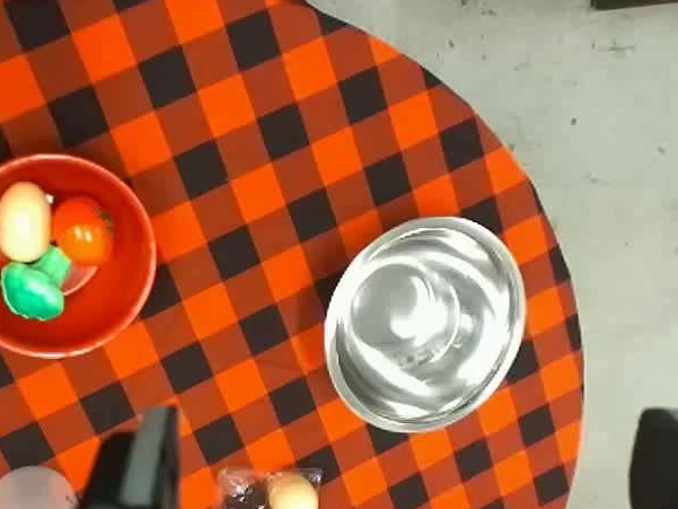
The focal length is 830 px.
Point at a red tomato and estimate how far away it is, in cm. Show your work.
Pixel: (82, 233)
Endpoints: (82, 196), (82, 264)
Span in pixels = 264 - 196 = 68 px
Actual span ≈ 5.5 cm
Distance = focal length × actual span / span in pixels = 830 × 5.5 / 68 = 67.1 cm
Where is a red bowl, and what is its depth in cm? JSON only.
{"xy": [103, 306], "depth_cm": 70.6}
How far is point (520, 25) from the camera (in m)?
1.54
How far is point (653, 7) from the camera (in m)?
1.60
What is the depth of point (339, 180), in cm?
75.0
